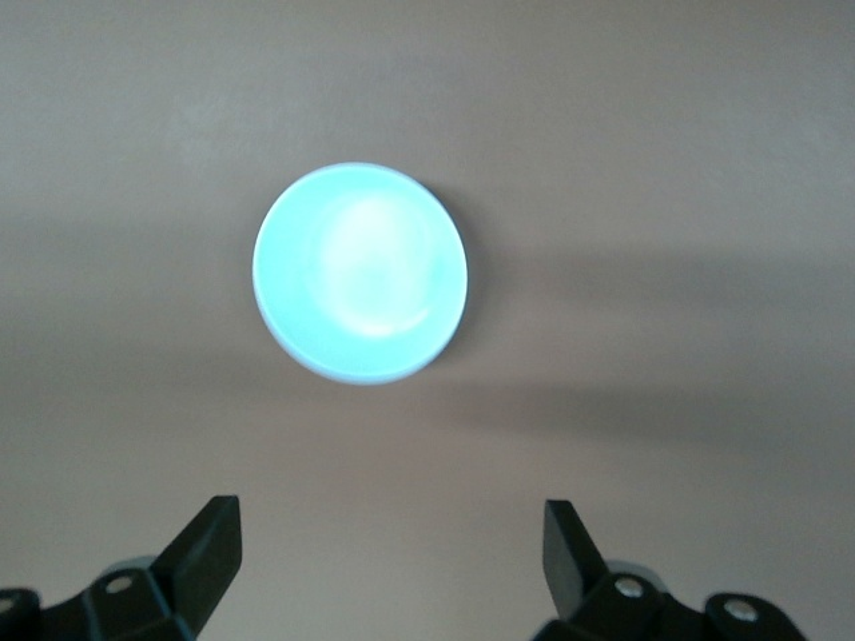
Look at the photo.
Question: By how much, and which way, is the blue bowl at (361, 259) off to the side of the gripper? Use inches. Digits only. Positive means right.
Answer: -1.2

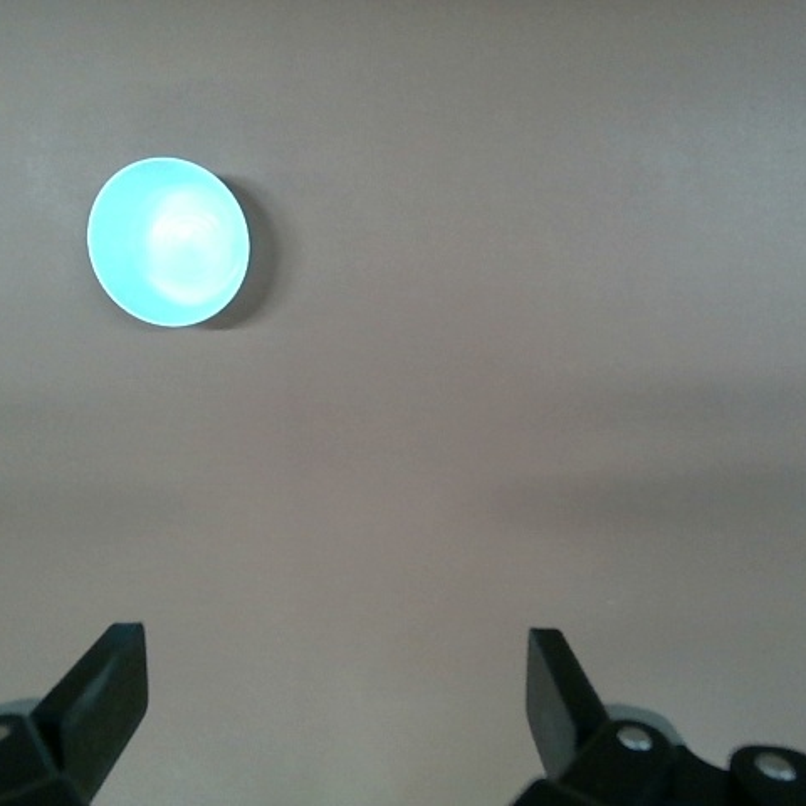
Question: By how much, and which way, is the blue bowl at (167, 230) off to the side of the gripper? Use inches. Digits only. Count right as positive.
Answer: -6.2

